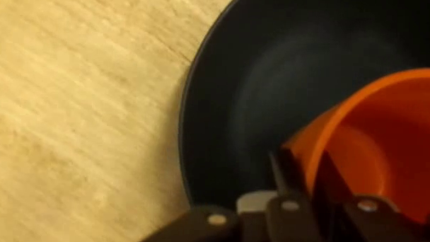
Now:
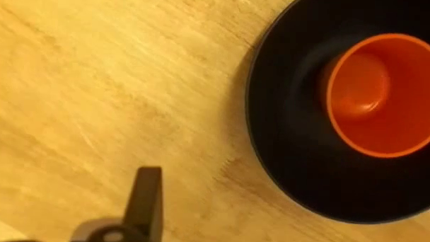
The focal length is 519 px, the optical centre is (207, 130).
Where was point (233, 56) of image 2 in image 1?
[165, 77]
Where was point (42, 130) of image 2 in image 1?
out of view
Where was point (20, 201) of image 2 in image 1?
out of view
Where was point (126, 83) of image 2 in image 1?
[9, 115]
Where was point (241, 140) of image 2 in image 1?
[178, 197]
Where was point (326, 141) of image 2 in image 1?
hidden
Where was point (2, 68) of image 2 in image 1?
out of view
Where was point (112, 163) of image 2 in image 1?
out of view
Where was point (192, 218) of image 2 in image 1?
out of view
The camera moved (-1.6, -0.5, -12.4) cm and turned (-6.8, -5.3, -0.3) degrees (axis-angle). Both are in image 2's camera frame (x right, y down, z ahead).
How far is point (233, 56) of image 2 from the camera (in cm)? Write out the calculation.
In image 1: (165, 77)
Lens distortion: small
Corrected for the turn = (165, 77) rotated by (6.8, 5.3, 0.3) degrees = (213, 14)
Shift in y = 14 - 56 = -42 px
Pixels from centre = 14 - 130 = -116 px
Depth = (focal length * move down - pixels from centre * move ahead) / shift = (519 * (-0.5) - (-116) * (-12.4)) / (-42) = (-259.5 - 1438.4) / (-42) = -1697.9 / (-42) = 40.4 cm
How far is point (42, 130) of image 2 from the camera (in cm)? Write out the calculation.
In image 1: out of view, so can't triangulate
Estimated depth ~ 41.7 cm
